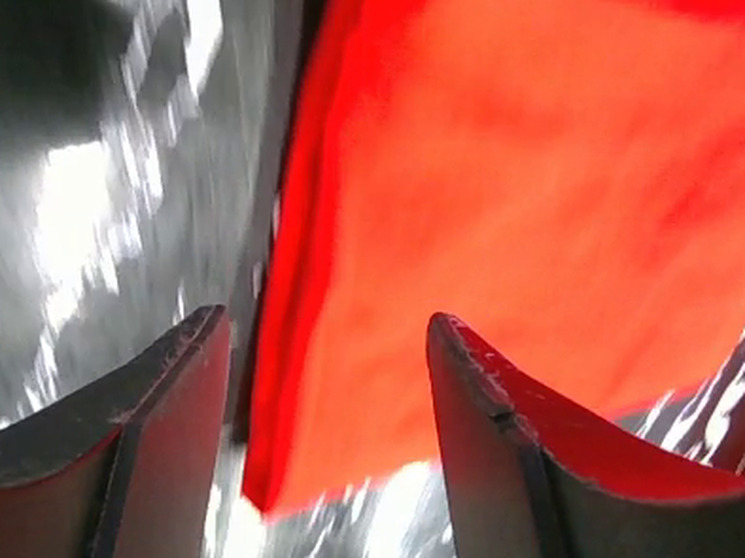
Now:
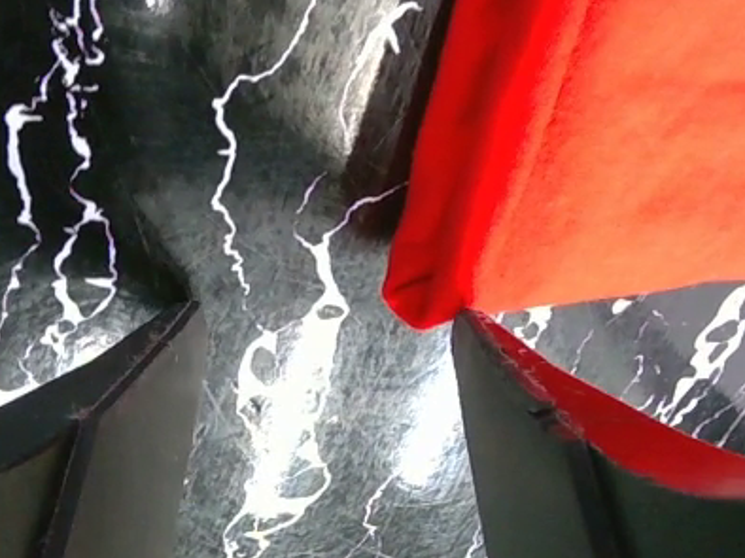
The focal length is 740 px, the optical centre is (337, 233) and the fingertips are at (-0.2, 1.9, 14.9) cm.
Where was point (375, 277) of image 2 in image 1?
[234, 481]
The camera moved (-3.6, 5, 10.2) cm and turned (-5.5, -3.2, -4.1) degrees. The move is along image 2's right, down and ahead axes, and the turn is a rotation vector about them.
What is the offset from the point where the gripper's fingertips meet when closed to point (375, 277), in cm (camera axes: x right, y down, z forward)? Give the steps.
Match in image 1: (234, 481)
Lens distortion: small
Corrected for the turn = (234, 481) rotated by (5.5, 3.2, 4.1) degrees = (264, 397)
Disparity in y = 397 − 277 = 120 px
Pixels from centre = 397 − 233 = 164 px
Depth = (focal length × move down − pixels from centre × move ahead) ÷ disparity = (740 × 5 − 164 × 10.2) ÷ 120 = (3700 − 1672.8) ÷ 120 = 2027.2 ÷ 120 = 16.9 cm
Right of the camera = (x − centre x) × depth ÷ focal length = (375 − 337) × 16.9 ÷ 740 = 0.9 cm
Down from the camera = (y − centre y) × depth ÷ focal length = (277 − 233) × 16.9 ÷ 740 = 1.0 cm
From the fingertips = (right, down, depth) − fingertips = (0.9, 1.0, 16.9) − (-0.2, 1.9, 14.9) = (1.1, -0.9, 2.0) cm
Between the fingers? no
